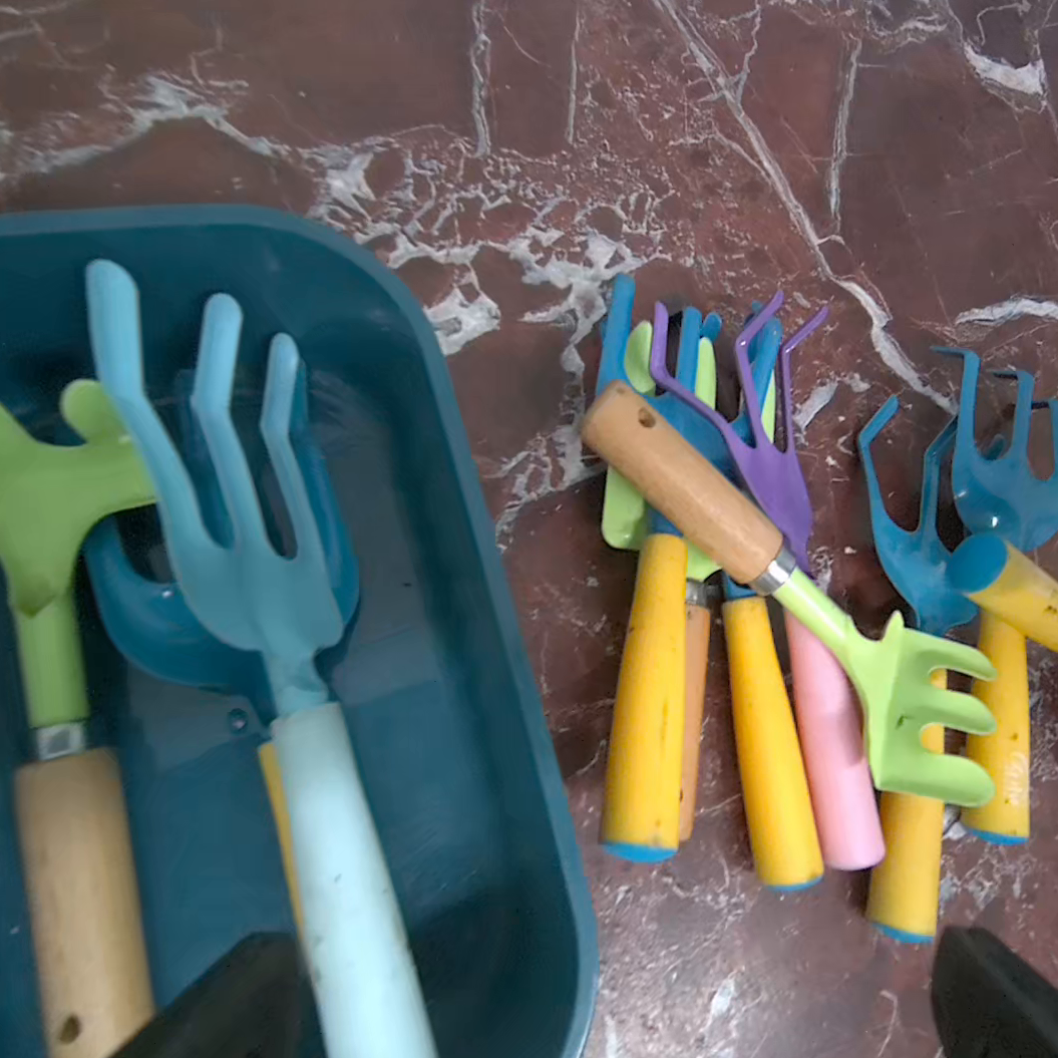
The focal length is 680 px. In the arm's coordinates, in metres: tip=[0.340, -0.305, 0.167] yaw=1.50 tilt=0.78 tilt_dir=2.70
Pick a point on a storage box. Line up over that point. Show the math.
Storage box: at (499, 603)
Where the gripper would land: (471, 842)
Error right in the image ~ -0.005 m, ignoring height (the point only appears right of the landing spot because of the viewpoint)
Error up in the image ~ 0.065 m
Image right, in the arm's axes = (cos(yaw), sin(yaw)) = (cos(1.50), sin(1.50)) = (0.071, 0.997)
Image up, in the arm's axes = (-sin(yaw), cos(yaw)) = (-0.997, 0.071)
Move = error right * image right + error up * image up = -0.005 * (0.071, 0.997) + 0.065 * (-0.997, 0.071) = (-0.065, 0.000) m
New position = tip + move = (0.340, -0.305) + (-0.065, 0.000) = (0.275, -0.305) m
Distance to move = sqrt((-0.065)**2 + 0.000**2) = 0.065 m
Lined up already (within 0.02 m)? 0.065 >= 0.02, so no
